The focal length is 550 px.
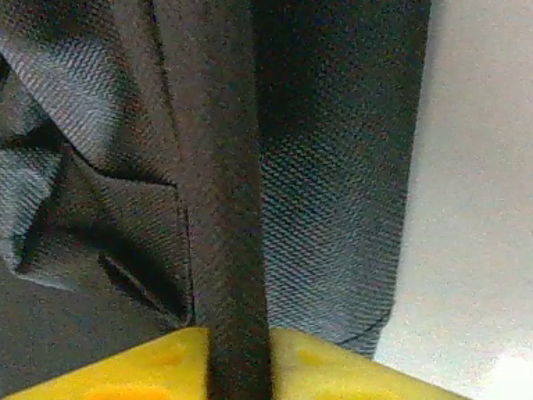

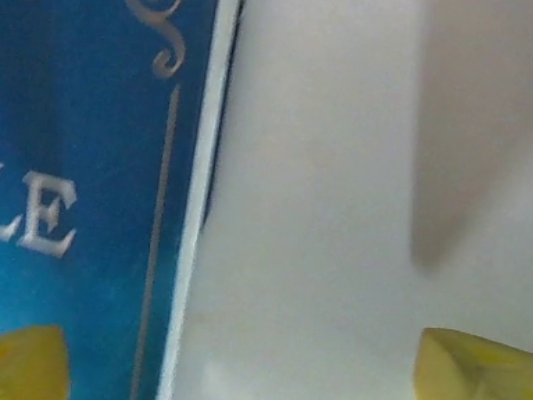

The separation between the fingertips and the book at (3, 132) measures 5.8 cm.
